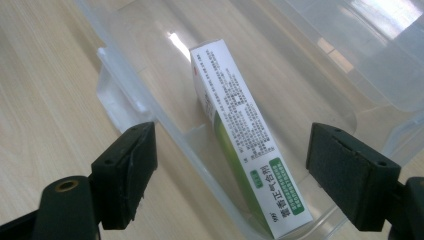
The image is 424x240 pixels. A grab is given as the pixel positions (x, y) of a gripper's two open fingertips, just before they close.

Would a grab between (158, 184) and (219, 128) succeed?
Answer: No

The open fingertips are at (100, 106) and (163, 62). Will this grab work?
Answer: Yes

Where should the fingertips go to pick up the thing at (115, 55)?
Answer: [[127, 118], [166, 91]]

